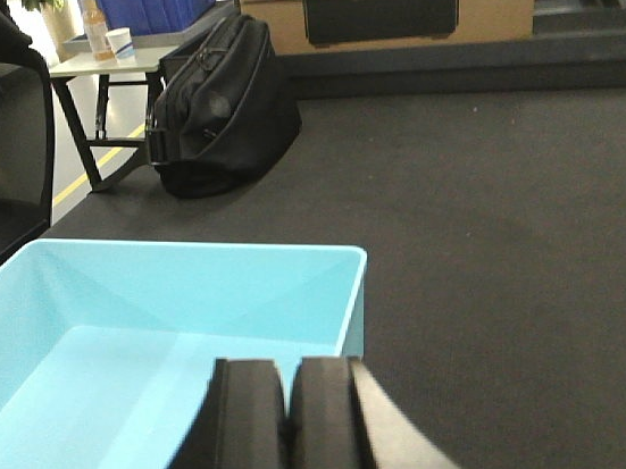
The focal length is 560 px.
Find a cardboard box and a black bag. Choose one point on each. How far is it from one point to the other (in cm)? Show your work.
Cardboard box: pixel (492, 15), depth ≈ 89.6 cm
Black bag: pixel (227, 120), depth ≈ 74.9 cm
Difference across the image ≈ 45.0 cm
Depth difference = 89.6 − 74.9 = 14.7 cm
Distance = √(difference across the image² + depth difference²) = √(45.0² + 14.7²) = 47.3 cm
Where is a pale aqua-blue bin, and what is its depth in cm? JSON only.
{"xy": [65, 376], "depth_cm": 49.8}
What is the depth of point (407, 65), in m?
0.94
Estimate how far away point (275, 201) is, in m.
0.75
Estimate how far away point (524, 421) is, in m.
0.41
